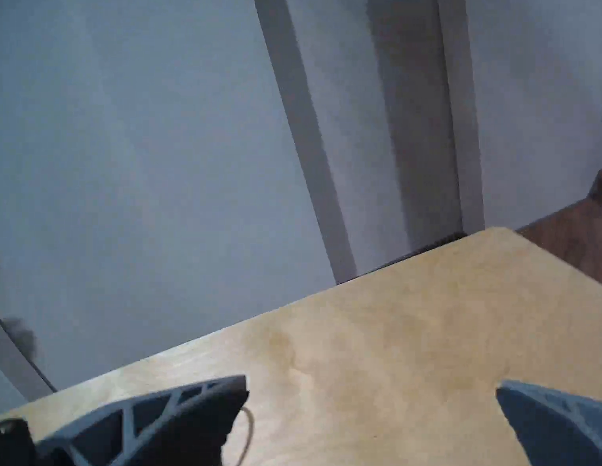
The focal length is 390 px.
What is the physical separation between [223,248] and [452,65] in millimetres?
1316

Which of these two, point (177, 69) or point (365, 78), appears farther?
point (365, 78)

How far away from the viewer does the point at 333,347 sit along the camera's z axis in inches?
15.57

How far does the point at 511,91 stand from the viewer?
168.0cm

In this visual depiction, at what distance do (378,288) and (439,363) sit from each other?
145 millimetres

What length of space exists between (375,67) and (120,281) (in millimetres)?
1391

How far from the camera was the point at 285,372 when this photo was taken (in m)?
0.384

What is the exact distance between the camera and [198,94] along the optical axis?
1372 mm

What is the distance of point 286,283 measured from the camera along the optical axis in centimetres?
172.2

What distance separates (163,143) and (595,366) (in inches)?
54.77

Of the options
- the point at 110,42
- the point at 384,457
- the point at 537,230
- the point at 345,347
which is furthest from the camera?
the point at 537,230

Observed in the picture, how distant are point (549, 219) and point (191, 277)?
1.896 m

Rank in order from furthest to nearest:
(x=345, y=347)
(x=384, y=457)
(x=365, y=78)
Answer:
1. (x=365, y=78)
2. (x=345, y=347)
3. (x=384, y=457)

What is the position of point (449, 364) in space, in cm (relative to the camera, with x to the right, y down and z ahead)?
(13.3, 11.9, 32.5)

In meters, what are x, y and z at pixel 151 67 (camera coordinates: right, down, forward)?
(-0.490, -0.538, 1.294)

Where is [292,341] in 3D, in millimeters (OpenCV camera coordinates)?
(-12, 119, 423)

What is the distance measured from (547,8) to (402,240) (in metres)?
1.347

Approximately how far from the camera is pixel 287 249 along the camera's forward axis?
1.670 meters

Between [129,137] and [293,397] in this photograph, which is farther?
[129,137]

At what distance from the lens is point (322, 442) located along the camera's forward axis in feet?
0.977

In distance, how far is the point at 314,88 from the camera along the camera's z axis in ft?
5.350

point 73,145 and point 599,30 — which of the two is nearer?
point 73,145

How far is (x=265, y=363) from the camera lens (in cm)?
40.4
